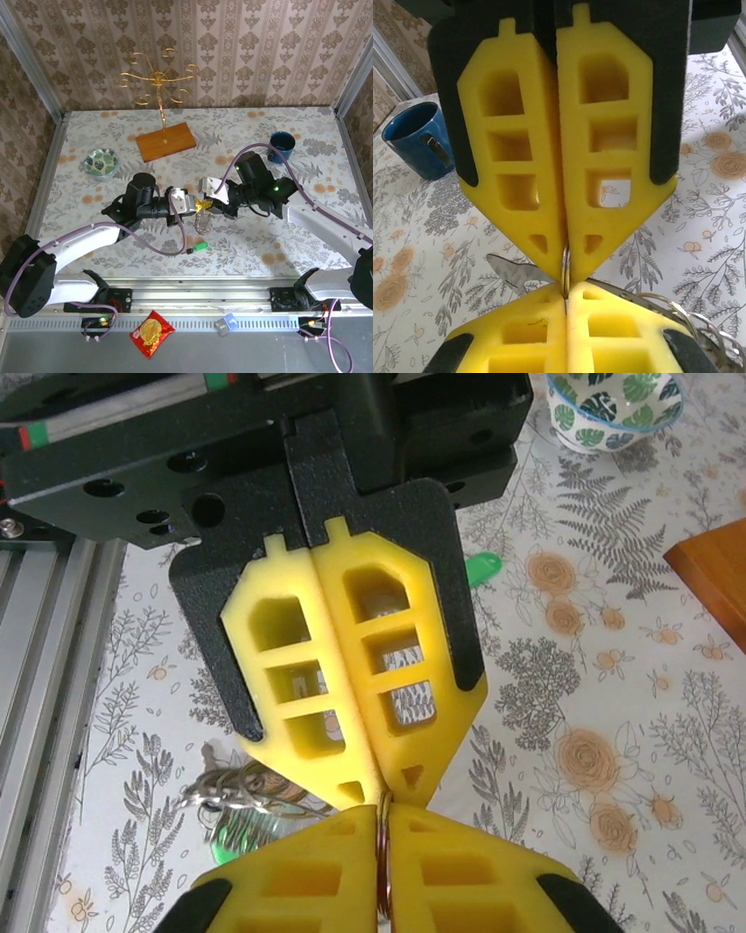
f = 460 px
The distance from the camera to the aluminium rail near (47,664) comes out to 11.2 inches.
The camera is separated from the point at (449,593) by 3.3 inches.
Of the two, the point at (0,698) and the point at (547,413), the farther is the point at (547,413).
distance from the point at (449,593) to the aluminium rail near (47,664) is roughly 11.8 inches
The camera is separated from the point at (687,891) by 10.3 inches.
